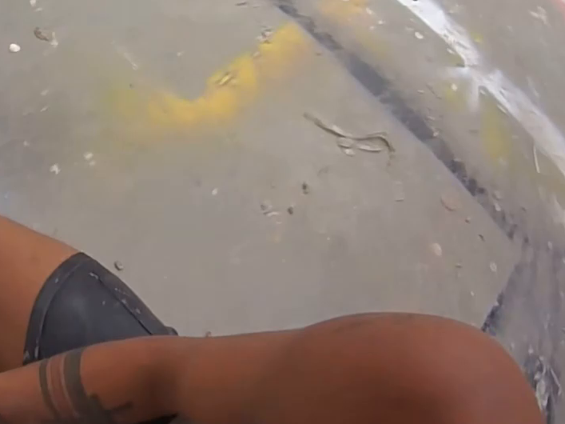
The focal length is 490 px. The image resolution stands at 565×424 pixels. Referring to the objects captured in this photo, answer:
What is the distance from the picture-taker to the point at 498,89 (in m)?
1.35

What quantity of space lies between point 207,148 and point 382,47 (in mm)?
594

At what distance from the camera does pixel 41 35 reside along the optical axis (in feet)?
3.07

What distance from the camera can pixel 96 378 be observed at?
419mm

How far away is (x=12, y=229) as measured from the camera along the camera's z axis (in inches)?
20.63

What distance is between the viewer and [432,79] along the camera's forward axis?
1251 millimetres

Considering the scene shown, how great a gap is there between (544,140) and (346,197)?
749 mm

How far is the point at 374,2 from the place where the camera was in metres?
1.32

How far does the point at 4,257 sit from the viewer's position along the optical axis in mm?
501

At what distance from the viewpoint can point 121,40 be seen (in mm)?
997

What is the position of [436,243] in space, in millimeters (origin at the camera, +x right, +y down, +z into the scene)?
(347, 79, 1063)

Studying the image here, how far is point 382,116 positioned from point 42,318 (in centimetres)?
89.9

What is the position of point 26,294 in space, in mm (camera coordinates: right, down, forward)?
(-272, 100, 483)

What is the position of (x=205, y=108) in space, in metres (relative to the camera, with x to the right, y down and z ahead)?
(-0.160, -0.218, 1.007)

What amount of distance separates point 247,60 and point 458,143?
0.58 metres

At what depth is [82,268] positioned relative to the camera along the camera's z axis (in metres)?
0.53
